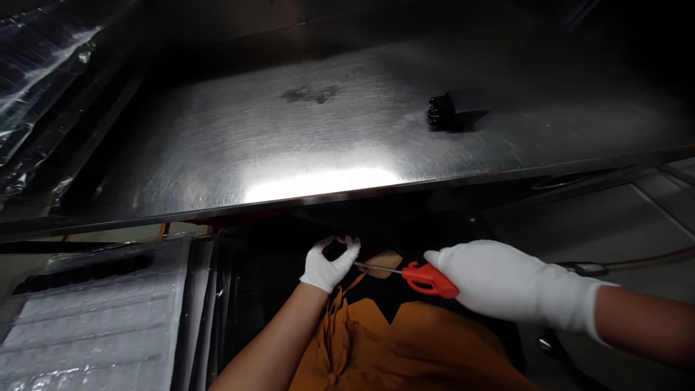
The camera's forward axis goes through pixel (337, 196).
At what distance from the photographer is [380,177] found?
0.620 ft

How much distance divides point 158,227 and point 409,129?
5.539 feet

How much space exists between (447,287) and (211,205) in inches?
11.76

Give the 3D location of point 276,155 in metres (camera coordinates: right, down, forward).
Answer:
(-0.078, -0.070, 0.222)

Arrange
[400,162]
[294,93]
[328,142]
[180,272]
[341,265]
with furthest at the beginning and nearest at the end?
[180,272] > [341,265] > [294,93] > [328,142] > [400,162]

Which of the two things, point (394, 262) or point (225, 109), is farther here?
point (394, 262)

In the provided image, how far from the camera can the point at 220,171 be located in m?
0.222

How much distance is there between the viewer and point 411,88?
0.247 m

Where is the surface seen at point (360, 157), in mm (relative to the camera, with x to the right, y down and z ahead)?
(27, -60, 203)

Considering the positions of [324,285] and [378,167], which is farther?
[324,285]

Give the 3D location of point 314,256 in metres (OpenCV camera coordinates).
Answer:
(-0.044, 0.155, 0.336)

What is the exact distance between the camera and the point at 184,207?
0.688 ft

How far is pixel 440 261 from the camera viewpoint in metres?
0.215

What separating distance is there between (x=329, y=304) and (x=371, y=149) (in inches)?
13.31

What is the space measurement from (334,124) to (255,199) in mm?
166

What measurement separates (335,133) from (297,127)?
0.057 meters

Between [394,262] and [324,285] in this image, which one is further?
[394,262]

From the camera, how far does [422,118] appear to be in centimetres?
21.7

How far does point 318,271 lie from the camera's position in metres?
0.312

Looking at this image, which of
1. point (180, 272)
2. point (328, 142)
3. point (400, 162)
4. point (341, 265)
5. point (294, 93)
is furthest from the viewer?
point (180, 272)

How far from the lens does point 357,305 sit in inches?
10.82

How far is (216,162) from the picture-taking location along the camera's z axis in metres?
0.231

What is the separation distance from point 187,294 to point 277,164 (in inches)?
18.69
